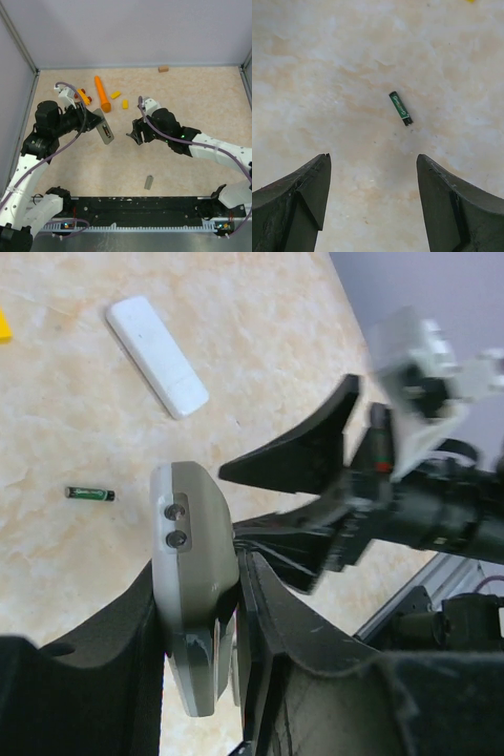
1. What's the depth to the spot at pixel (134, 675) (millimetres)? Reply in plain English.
About 72 millimetres from the camera.
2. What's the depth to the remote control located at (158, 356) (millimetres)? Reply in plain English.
About 465 millimetres from the camera.
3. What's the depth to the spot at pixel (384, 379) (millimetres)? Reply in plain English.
About 219 millimetres from the camera.
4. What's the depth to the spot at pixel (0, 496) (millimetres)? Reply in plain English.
About 344 millimetres from the camera.
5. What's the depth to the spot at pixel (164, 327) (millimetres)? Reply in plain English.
About 479 millimetres from the camera.
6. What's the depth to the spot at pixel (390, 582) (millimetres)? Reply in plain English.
About 676 millimetres from the camera.
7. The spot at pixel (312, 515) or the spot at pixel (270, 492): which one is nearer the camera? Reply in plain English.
That's the spot at pixel (312, 515).
